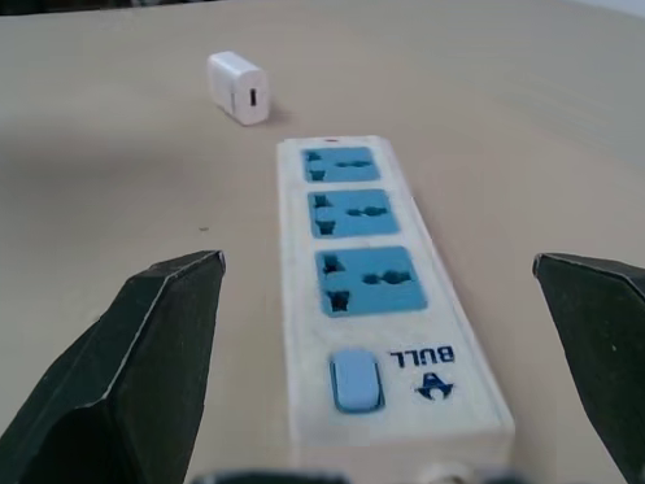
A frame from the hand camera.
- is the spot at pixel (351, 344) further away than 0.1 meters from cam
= yes
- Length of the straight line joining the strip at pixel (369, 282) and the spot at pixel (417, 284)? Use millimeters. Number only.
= 17
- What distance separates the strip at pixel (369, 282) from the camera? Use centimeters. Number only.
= 18.0
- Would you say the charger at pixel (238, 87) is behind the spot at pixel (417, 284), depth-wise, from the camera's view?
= yes
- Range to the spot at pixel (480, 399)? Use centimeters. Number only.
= 13.7
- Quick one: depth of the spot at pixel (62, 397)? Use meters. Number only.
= 0.060
